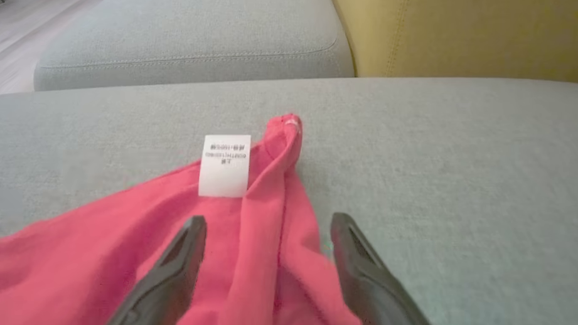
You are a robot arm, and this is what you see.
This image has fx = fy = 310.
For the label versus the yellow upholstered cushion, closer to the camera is the label.
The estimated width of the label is 0.025 m.
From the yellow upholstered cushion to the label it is 0.392 m.
